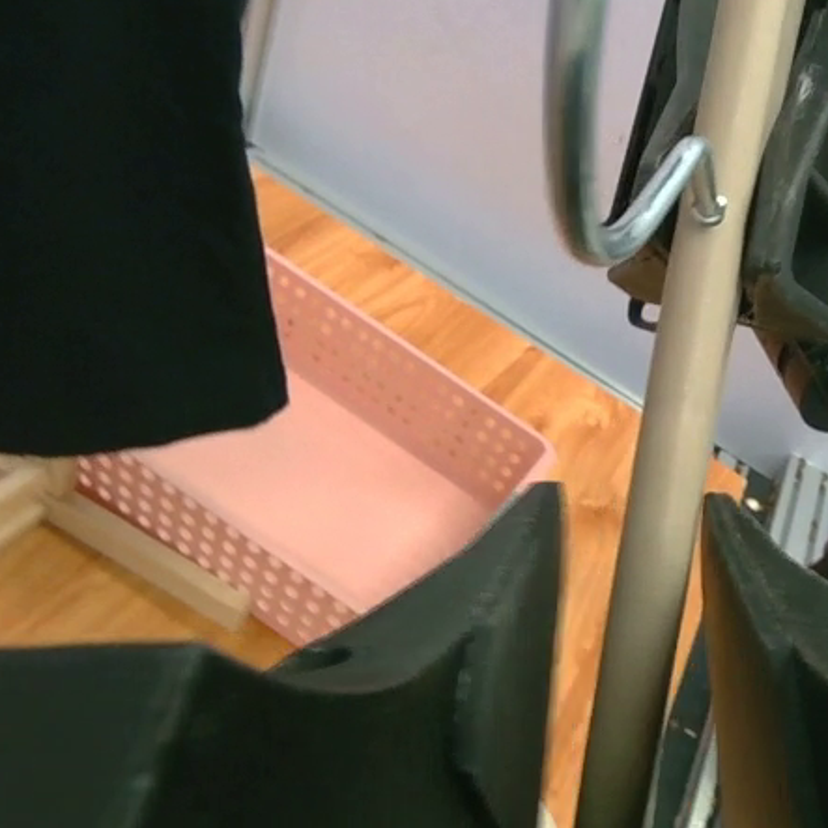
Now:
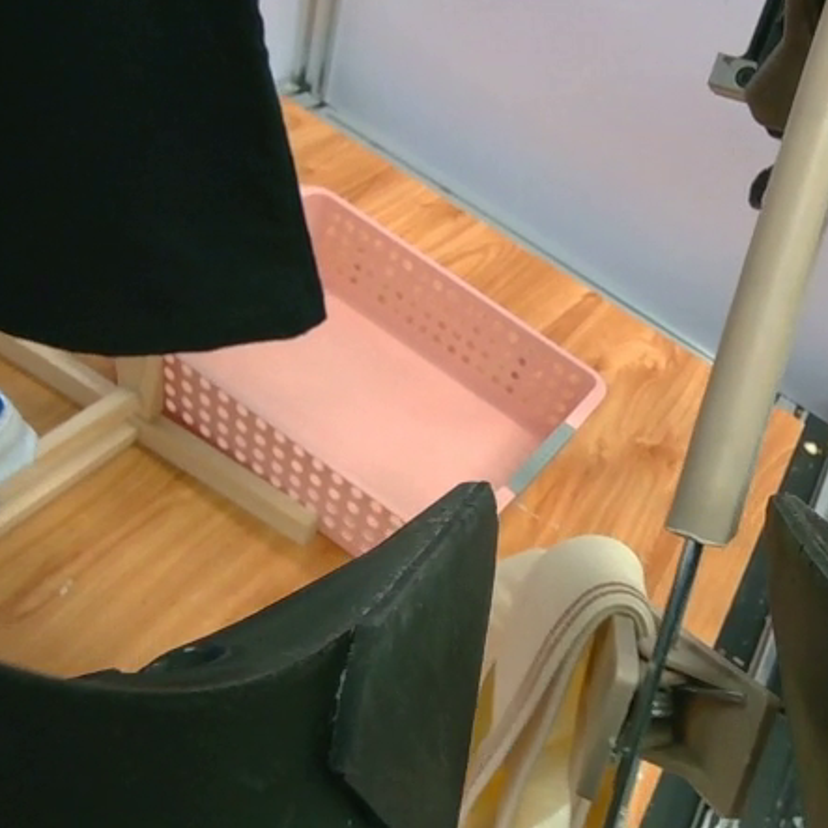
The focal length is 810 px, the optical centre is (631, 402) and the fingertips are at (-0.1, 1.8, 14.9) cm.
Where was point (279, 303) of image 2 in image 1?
[241, 395]
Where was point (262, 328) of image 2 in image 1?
[222, 419]
